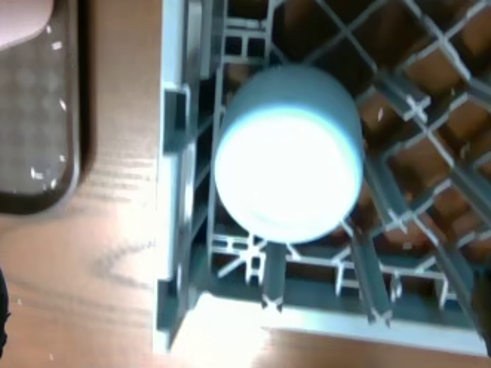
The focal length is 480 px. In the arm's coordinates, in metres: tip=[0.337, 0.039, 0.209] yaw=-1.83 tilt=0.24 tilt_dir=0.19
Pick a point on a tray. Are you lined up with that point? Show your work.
Tray: at (15, 137)
Spot straight below the gripper: (258, 162)
Offset right in the picture: about -0.177 m
Offset up in the picture: about -0.027 m, after correcting for the viewing angle (in raw pixels, the point is above the landing spot)
Picture right, in the arm's axes = (cos(yaw), sin(yaw)) = (cos(-1.83), sin(-1.83)) = (-0.256, -0.967)
Picture up, in the arm's axes = (-sin(yaw), cos(yaw)) = (0.967, -0.256)
Move = offset right * picture right + offset up * picture up = -0.177 * (-0.256, -0.967) + (-0.027) * (0.967, -0.256) = (0.019, 0.178) m
Goal = tip + move = (0.337, 0.039) + (0.019, 0.178) = (0.356, 0.217) m
Length of the move = sqrt(0.019^2 + 0.178^2) = 0.179 m
Lined up (within 0.02 m)? 0.179 >= 0.02, so no
